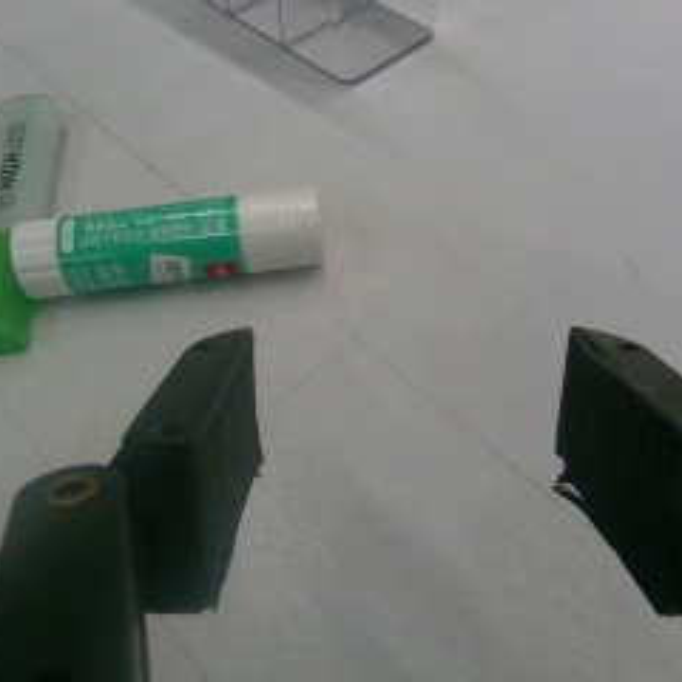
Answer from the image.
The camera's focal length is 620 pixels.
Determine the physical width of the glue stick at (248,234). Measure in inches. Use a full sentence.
A gripper closing on the glue stick at (248,234) needs an opening of about 1.0 in.
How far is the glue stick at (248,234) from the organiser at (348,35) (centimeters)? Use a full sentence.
In the real scene, the glue stick at (248,234) and the organiser at (348,35) are separated by 14.9 cm, point to point.
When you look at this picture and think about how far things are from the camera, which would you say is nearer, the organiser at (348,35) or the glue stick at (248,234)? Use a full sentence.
Between the organiser at (348,35) and the glue stick at (248,234), the one closer to the camera is the glue stick.
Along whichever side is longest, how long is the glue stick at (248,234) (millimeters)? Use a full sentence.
End to end, the glue stick at (248,234) spans about 95 mm.
